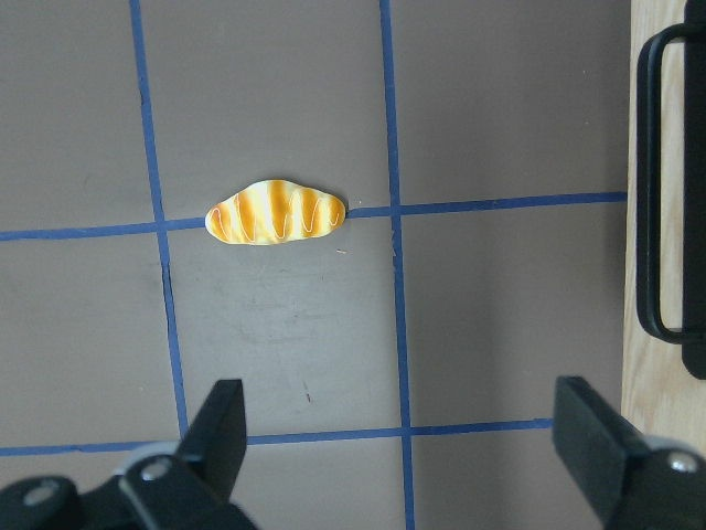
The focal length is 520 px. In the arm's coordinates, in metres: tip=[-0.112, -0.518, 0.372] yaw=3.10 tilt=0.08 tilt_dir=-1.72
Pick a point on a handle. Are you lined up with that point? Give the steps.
Handle: pixel (648, 210)
Where the gripper would land: (378, 256)
Gap right in the picture ≈ 0.162 m
Gap up in the picture ≈ 0.050 m
Picture right, in the arm's axes = (cos(yaw), sin(yaw)) = (cos(3.10), sin(3.10)) = (-0.999, 0.042)
Picture up, in the arm's axes = (-sin(yaw), cos(yaw)) = (-0.042, -0.999)
Move = gap right × picture right + gap up × picture up = 0.162 × (-0.999, 0.042) + 0.050 × (-0.042, -0.999) = (-0.164, -0.043) m
Target = tip + move = (-0.112, -0.518) + (-0.164, -0.043) = (-0.276, -0.561) m
Distance to move = √((-0.164)² + (-0.043)²) = 0.170 m
Lined up (within 0.02 m)? 0.170 ≥ 0.02, so no
